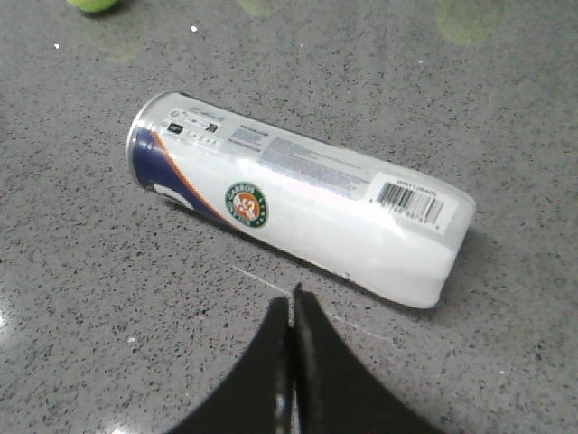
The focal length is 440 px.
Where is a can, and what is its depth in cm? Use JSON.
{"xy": [376, 221], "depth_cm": 23.1}
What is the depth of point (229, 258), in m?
0.304
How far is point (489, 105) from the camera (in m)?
0.362
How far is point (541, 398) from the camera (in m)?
0.237
